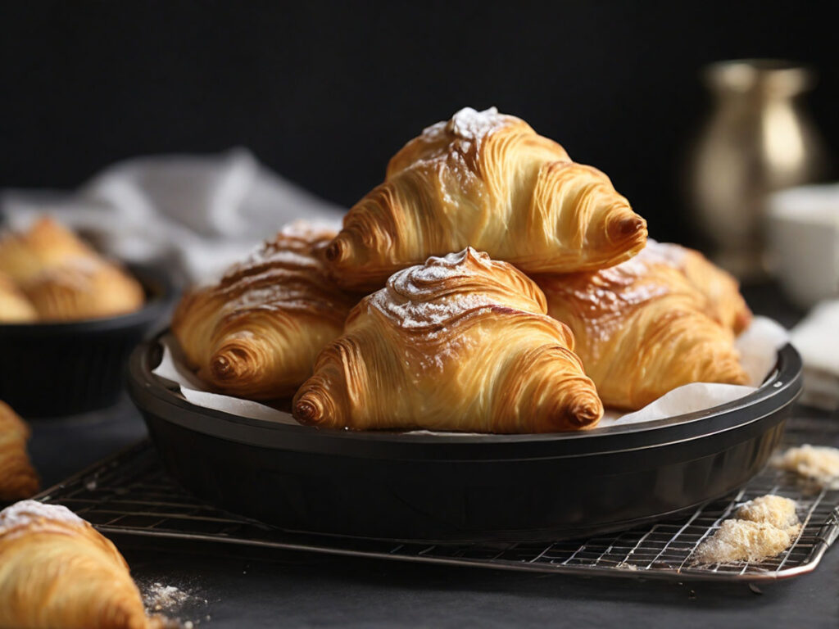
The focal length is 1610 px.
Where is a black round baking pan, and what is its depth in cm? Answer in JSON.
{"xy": [460, 465], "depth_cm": 57.1}
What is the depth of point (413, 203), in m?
0.629
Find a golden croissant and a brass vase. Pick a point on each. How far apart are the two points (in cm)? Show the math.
Golden croissant: at (485, 205), depth ≈ 62.2 cm
Brass vase: at (750, 155), depth ≈ 113.4 cm
Gap across the image ≈ 21.9 cm
Depth gap = 113.4 - 62.2 = 51.2 cm
Straight-line distance = √(gap across the image² + depth gap²) = √(21.9² + 51.2²) = 55.7 cm
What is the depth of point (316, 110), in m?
1.342
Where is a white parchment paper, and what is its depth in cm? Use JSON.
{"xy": [661, 408], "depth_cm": 61.5}
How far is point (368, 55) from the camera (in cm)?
132.1
